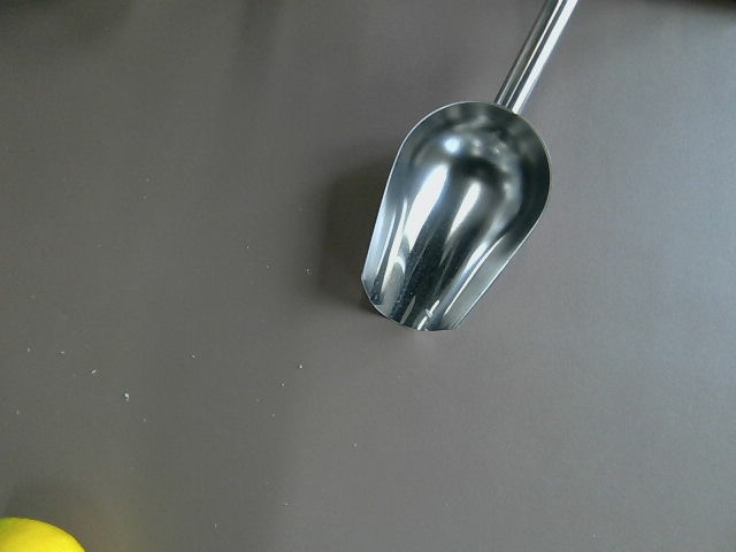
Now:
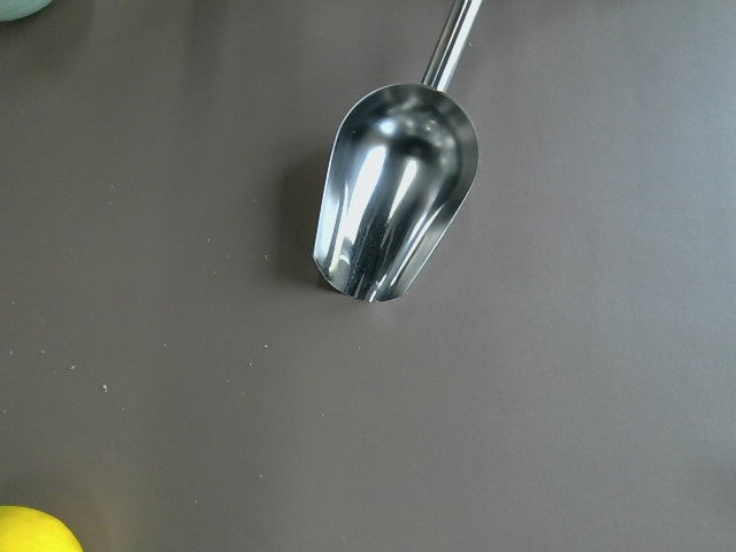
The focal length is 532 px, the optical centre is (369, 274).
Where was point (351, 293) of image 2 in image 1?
[396, 319]
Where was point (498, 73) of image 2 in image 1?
[570, 93]
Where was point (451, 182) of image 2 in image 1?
[516, 210]
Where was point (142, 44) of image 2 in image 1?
[191, 26]
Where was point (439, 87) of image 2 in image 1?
[514, 109]
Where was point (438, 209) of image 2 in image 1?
[500, 238]
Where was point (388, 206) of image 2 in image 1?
[445, 228]
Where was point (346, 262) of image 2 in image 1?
[394, 285]
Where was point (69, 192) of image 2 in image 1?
[102, 181]
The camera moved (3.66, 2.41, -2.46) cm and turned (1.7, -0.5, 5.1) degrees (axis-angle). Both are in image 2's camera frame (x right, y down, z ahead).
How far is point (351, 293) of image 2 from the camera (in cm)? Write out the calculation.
In image 1: (396, 319)
Lens distortion: small
With the camera's turn undone = (396, 319) rotated by (-1.7, 0.5, -5.1) degrees = (405, 332)
Shift in x = 405 − 351 = 54 px
Pixels from centre = 405 − 369 = 36 px
Depth = (focal length × move right − pixels from centre × move ahead) ÷ shift = (532 × 3.66 − 36 × (-2.46)) ÷ 54 = (1947.12 − (-88.56)) ÷ 54 = 2035.68 ÷ 54 = 37.7 cm
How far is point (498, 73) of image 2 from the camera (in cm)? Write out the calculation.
In image 1: (570, 93)
Lens distortion: small
With the camera's turn undone = (570, 93) rotated by (-1.7, 0.5, -5.1) degrees = (557, 93)
Shift in x = 557 − 498 = 59 px
Pixels from centre = 557 − 369 = 188 px
Depth = (focal length × move right − pixels from centre × move ahead) ÷ shift = (532 × 3.66 − 188 × (-2.46)) ÷ 59 = (1947.12 − (-462.48)) ÷ 59 = 2409.6 ÷ 59 = 40.8 cm
